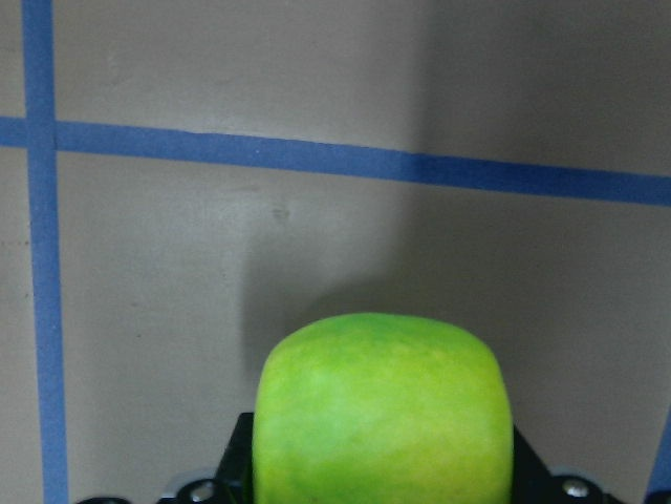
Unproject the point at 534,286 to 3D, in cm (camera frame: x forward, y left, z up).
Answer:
(17.2, -6.9, -1.2)

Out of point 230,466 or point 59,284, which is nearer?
point 230,466

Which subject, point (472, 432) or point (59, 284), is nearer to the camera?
point (472, 432)

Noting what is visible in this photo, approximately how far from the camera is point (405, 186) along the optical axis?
0.17 m

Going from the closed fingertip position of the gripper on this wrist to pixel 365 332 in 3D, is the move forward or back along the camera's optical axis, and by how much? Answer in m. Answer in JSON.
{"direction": "back", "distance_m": 0.023}

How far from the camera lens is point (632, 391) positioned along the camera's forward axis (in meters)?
0.18

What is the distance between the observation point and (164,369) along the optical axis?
18.1cm

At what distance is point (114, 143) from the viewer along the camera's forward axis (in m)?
0.16

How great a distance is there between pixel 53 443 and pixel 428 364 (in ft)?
0.51

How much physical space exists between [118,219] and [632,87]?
0.581ft

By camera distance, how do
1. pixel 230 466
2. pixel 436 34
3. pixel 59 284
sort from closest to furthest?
pixel 230 466 < pixel 436 34 < pixel 59 284

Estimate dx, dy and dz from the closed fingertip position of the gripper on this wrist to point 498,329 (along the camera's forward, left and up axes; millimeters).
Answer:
(16, -46, 30)

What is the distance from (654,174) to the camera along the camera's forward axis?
0.535ft

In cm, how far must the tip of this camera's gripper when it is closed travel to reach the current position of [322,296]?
4.8

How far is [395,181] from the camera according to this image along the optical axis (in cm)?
16.4

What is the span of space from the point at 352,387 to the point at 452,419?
0.086 ft

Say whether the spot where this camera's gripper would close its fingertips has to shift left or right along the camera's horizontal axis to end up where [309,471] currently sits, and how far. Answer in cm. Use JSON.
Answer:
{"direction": "left", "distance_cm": 1.9}

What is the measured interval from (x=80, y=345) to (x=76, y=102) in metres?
0.09

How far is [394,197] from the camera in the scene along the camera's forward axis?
0.17 m

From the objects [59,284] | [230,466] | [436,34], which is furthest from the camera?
[59,284]

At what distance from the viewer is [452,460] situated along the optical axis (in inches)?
4.69

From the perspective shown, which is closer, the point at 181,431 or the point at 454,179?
the point at 454,179

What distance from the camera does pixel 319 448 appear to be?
120mm

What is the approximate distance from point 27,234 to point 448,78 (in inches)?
6.04

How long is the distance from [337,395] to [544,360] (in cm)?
9.4

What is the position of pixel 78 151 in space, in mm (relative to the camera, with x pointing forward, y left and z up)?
(163, 88, 34)

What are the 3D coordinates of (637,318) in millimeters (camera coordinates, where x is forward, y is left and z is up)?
(175, -108, -24)
